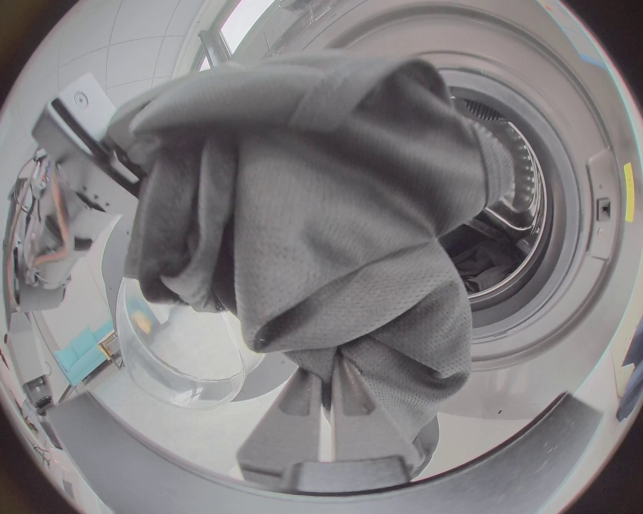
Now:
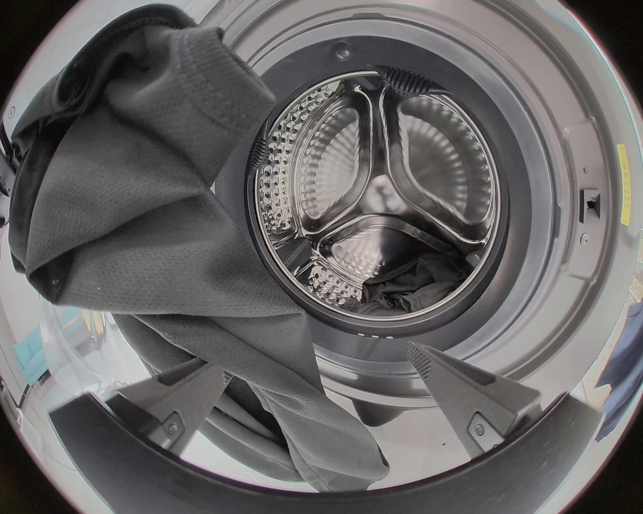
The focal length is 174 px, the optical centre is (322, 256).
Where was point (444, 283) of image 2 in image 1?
[502, 266]
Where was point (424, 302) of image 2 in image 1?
[489, 282]
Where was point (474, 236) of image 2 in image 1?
[522, 223]
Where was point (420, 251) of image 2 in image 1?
[478, 239]
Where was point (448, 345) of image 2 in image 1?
[515, 310]
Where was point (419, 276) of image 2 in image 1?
[480, 262]
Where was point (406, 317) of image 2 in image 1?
[476, 295]
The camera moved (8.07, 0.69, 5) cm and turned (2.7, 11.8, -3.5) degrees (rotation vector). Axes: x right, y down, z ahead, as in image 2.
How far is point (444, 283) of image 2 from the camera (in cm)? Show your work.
In image 1: (502, 266)
Lens distortion: too large to triangulate
Depth by eye: about 22.1 cm
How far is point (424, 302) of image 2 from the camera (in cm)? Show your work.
In image 1: (489, 282)
Lens distortion: too large to triangulate
Depth by eye: about 21.2 cm
